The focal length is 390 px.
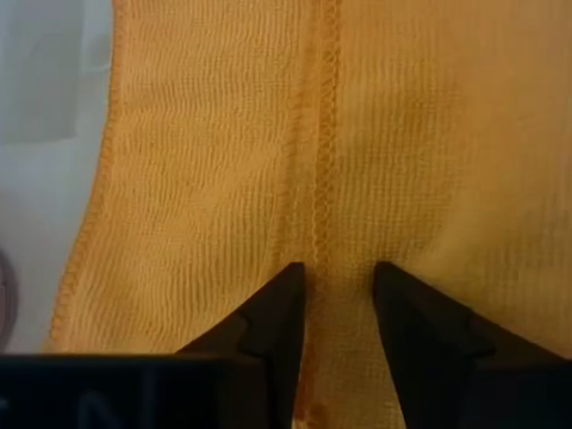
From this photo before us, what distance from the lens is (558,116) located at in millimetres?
90

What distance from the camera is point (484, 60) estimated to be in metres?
0.10

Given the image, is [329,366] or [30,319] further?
[30,319]

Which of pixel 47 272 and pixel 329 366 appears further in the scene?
pixel 47 272

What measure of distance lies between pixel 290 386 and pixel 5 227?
0.14 meters

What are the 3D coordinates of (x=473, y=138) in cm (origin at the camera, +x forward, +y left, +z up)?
(10.1, -5.1, 2.0)

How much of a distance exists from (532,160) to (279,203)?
69 mm

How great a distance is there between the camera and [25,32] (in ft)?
0.54

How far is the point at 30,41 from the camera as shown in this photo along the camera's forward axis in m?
0.16

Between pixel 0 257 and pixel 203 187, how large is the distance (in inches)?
3.74

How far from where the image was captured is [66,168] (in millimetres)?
151

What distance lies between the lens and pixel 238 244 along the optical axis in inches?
4.67

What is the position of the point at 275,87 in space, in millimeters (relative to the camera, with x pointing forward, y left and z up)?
(123, 3, 40)

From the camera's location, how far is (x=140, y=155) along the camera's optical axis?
140 millimetres

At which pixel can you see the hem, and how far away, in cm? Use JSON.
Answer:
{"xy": [322, 242], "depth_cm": 11.2}

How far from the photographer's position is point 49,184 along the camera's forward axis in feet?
0.50

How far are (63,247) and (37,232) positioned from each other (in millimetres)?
14
